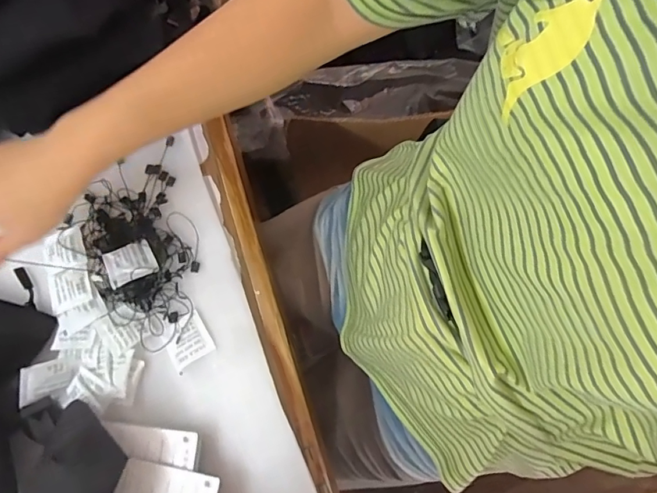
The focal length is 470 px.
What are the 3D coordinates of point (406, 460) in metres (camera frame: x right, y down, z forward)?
(0.077, 0.211, 0.462)

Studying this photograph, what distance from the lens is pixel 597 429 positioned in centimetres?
31.7

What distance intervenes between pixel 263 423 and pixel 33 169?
265 mm

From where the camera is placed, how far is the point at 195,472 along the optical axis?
37.7 cm

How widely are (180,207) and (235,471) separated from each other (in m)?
0.245

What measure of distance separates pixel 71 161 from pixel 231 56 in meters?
0.136

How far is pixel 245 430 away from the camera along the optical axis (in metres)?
0.397

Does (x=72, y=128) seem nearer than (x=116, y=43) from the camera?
Yes

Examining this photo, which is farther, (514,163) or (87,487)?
(87,487)

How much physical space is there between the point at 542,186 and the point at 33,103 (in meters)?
0.427

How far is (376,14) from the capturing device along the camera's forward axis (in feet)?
1.020

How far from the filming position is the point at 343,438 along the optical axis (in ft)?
1.649

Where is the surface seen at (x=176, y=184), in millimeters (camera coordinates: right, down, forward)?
(-151, -62, 463)

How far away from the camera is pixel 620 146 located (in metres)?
0.218

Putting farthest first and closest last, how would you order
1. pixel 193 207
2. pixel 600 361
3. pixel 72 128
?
pixel 193 207
pixel 72 128
pixel 600 361

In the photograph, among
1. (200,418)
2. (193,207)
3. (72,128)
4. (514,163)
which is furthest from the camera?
(193,207)

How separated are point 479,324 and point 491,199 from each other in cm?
8.7

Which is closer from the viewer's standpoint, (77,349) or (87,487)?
(87,487)

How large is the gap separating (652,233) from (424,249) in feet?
0.570

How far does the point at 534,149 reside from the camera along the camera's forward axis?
10.20 inches

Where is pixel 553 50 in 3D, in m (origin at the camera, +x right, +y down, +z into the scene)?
(0.114, -0.099, 0.237)

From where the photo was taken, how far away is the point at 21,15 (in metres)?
0.356

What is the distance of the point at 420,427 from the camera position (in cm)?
43.2
